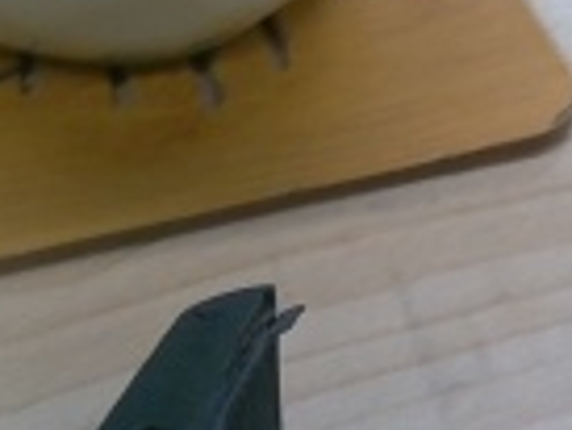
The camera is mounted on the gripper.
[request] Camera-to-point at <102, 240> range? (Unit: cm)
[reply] 16
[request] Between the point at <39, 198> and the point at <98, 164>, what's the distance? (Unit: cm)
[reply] 1
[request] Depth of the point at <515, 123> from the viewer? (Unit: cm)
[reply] 17
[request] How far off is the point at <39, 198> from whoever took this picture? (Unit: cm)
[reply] 16
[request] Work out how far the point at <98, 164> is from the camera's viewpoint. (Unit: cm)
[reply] 16
